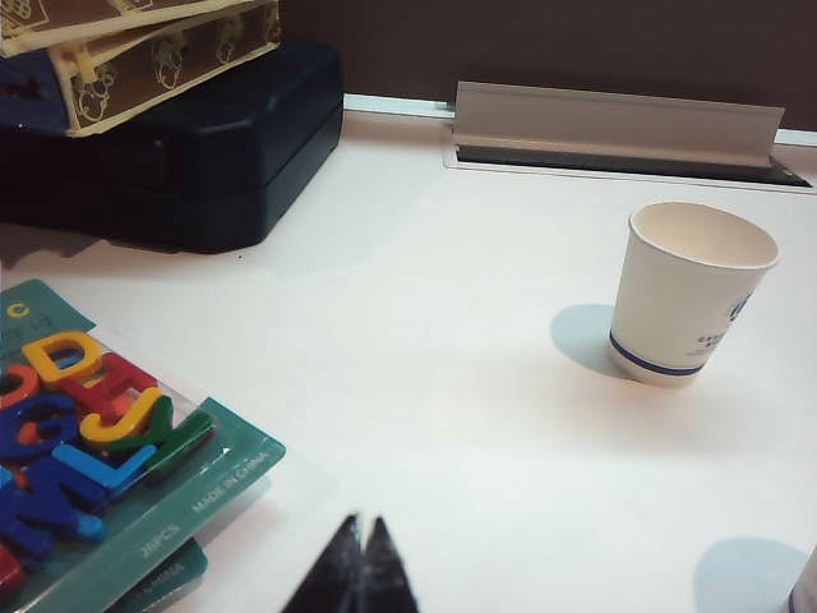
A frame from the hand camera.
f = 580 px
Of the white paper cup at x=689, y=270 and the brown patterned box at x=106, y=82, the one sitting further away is the brown patterned box.
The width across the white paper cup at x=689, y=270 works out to 63mm.
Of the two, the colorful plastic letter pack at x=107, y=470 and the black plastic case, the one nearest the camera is the colorful plastic letter pack.
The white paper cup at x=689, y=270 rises 85mm from the table.
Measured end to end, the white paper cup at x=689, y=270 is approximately 101mm.
